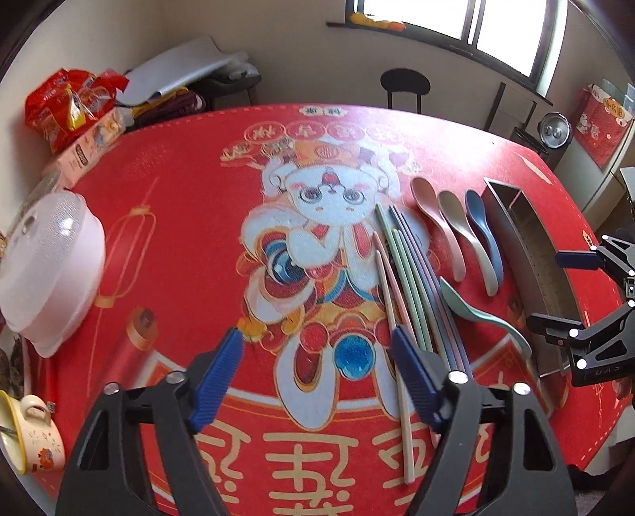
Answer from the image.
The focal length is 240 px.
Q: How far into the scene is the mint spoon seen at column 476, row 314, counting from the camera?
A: roughly 192 millimetres
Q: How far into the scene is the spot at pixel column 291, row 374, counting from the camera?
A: roughly 184 millimetres
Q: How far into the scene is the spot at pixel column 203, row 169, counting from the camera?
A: roughly 326 millimetres
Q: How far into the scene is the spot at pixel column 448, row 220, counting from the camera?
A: roughly 270 millimetres
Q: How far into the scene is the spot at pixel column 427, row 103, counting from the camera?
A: roughly 1020 millimetres
